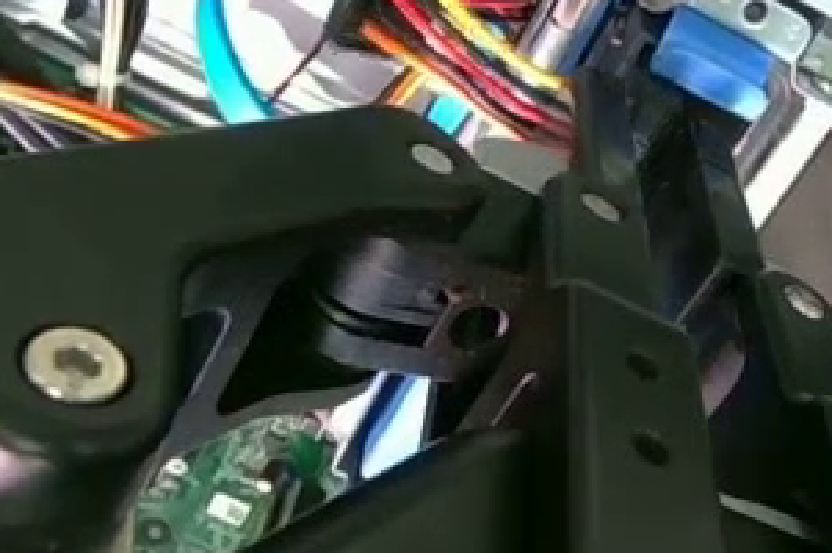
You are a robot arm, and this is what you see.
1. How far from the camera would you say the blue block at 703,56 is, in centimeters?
15.1
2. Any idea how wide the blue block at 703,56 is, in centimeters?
1.0
